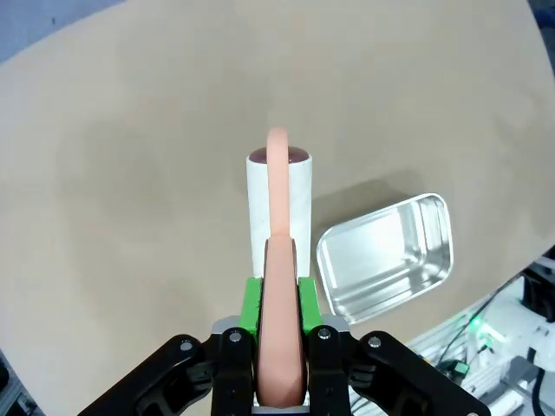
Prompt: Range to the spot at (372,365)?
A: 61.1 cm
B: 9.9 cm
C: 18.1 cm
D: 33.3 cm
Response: B

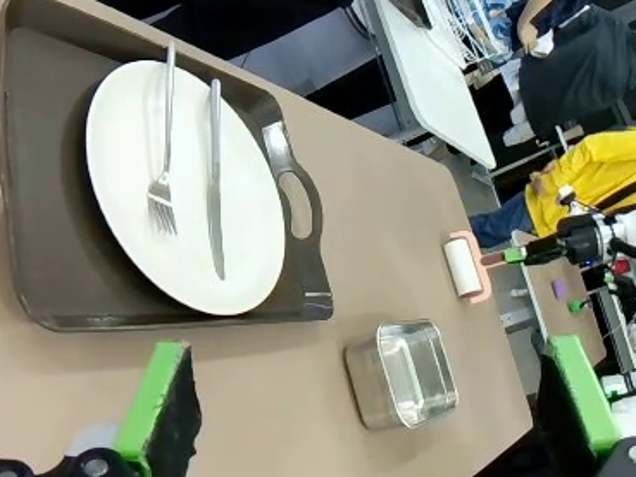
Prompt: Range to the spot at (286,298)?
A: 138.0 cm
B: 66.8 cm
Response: B

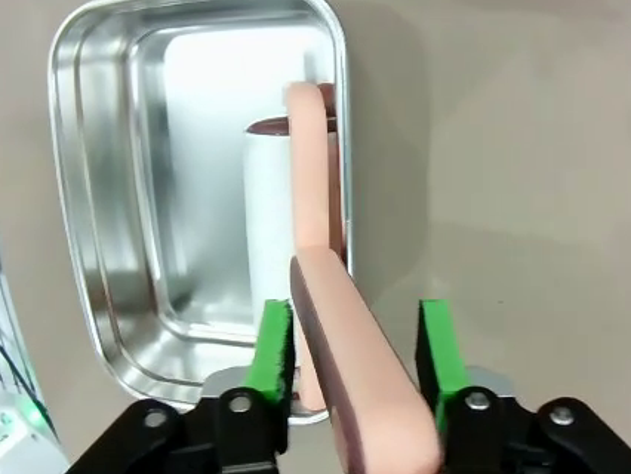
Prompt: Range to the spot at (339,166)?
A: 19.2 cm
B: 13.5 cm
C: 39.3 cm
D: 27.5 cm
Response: A

